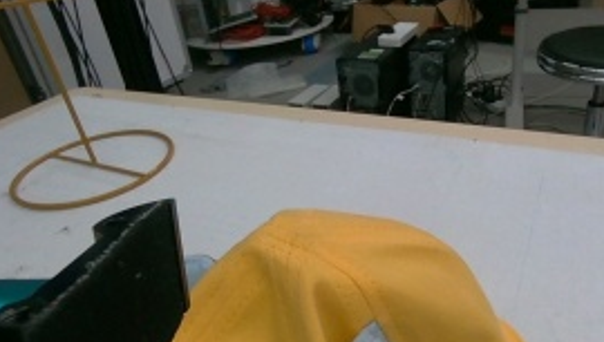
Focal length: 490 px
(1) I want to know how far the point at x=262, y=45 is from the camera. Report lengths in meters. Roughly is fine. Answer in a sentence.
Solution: The point at x=262, y=45 is at a depth of 2.97 meters.
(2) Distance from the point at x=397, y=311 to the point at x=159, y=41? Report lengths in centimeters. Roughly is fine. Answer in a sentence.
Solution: The point at x=159, y=41 and the point at x=397, y=311 sit about 238 centimeters from each other.
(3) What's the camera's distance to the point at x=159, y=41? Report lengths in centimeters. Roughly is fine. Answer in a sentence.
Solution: Looking through the camera, the point at x=159, y=41 is about 235 centimeters away.
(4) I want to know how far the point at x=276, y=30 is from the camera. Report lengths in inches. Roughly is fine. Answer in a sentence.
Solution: Along the camera's viewing axis, the point at x=276, y=30 is 120 inches out.
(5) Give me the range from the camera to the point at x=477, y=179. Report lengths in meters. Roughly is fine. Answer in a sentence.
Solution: The point at x=477, y=179 is at a depth of 0.40 meters.
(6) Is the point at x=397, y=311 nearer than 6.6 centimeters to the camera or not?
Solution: No
